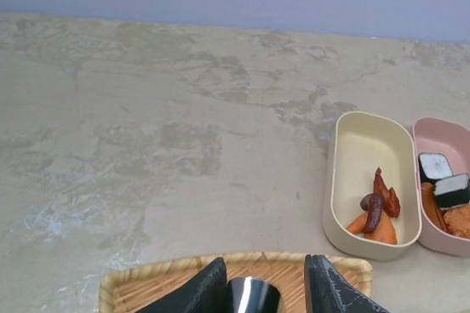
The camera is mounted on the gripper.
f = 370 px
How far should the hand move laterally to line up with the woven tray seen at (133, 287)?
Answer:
12.2cm to the left or so.
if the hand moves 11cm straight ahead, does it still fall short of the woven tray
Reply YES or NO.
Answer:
NO.
